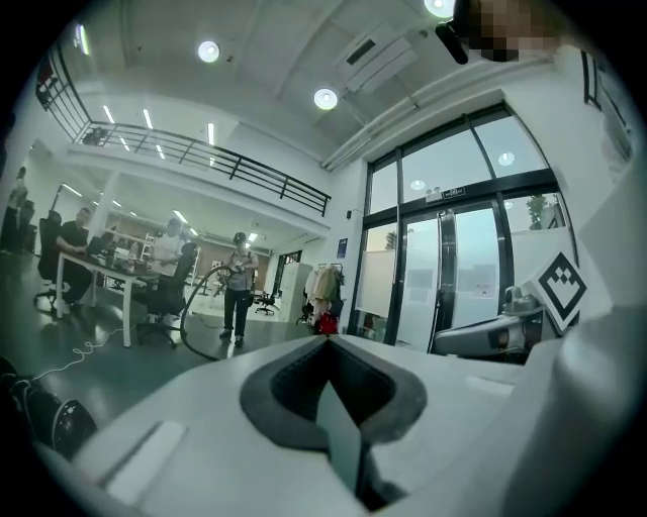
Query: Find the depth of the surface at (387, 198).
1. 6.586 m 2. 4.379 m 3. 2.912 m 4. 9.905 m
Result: 3
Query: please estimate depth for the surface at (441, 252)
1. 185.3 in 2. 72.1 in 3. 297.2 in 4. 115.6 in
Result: 2
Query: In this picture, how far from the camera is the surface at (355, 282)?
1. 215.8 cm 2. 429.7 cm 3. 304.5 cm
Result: 3
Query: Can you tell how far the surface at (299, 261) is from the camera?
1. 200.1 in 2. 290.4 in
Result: 1
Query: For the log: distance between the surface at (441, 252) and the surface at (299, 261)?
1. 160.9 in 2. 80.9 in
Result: 1
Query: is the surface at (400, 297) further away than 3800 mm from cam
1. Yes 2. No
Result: 2
